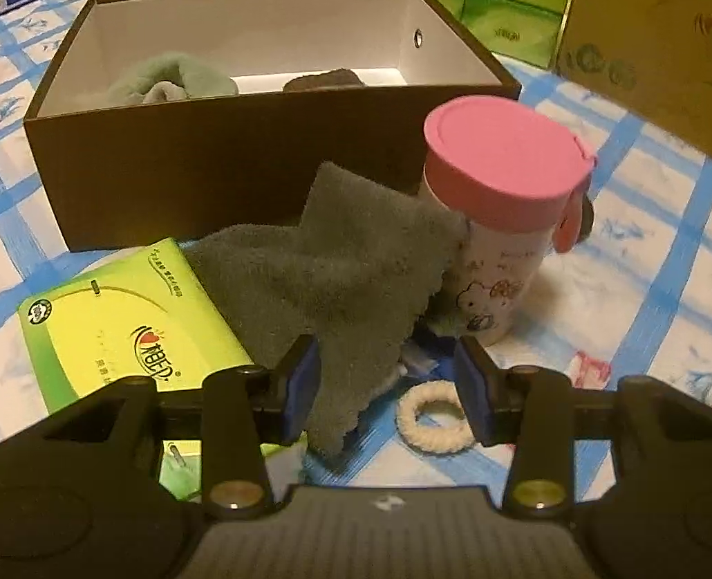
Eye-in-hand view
Q: Please report the distance between the lens and the surface at (x=124, y=116). I need it in cm. Roughly is fine. Write numbers in words.
A: Twenty-eight centimetres
Q: nearer the camera? the surface at (x=266, y=117) or the surface at (x=142, y=326)
A: The surface at (x=142, y=326)
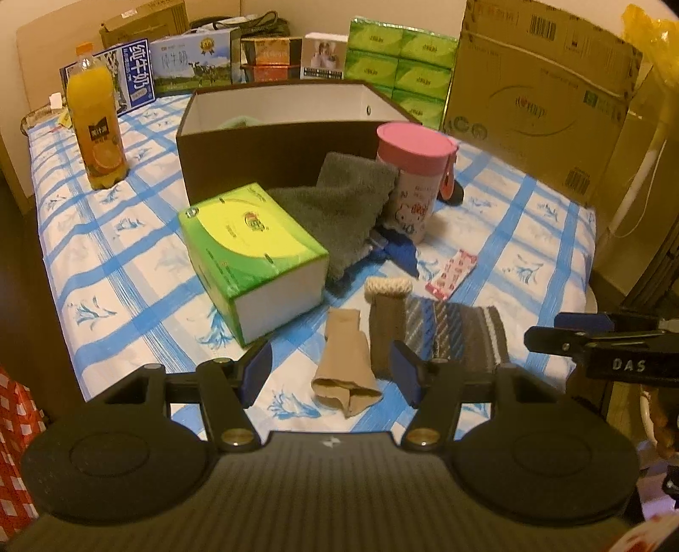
Q: Please report the distance between the lens and the surface at (x=493, y=336). I need it in cm. Roughly is fine. Write numbers in words.
A: Twenty-nine centimetres
Q: nearer the camera? the surface at (x=180, y=103) or the surface at (x=425, y=62)
A: The surface at (x=425, y=62)
